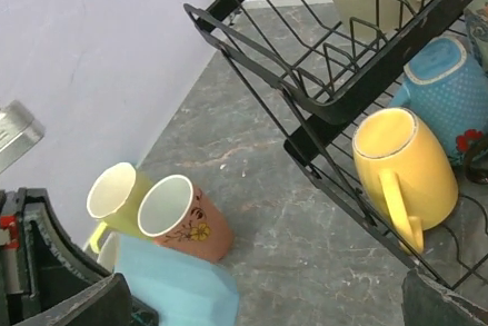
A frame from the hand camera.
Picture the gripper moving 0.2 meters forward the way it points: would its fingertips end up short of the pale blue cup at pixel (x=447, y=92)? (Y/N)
Y
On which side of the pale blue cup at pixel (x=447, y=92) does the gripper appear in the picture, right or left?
Left
